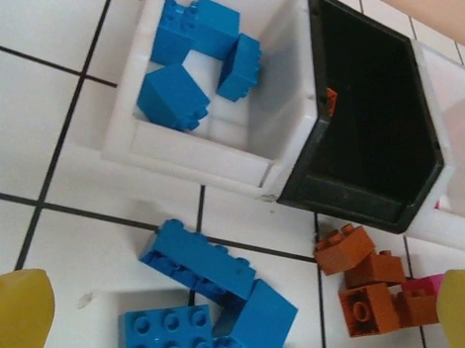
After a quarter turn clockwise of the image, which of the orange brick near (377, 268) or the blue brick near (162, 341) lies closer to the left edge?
the blue brick
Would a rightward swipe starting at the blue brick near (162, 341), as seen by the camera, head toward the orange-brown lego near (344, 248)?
yes
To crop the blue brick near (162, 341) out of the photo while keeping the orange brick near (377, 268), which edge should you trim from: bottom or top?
bottom
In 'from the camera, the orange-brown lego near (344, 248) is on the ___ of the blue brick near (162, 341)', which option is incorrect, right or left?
left
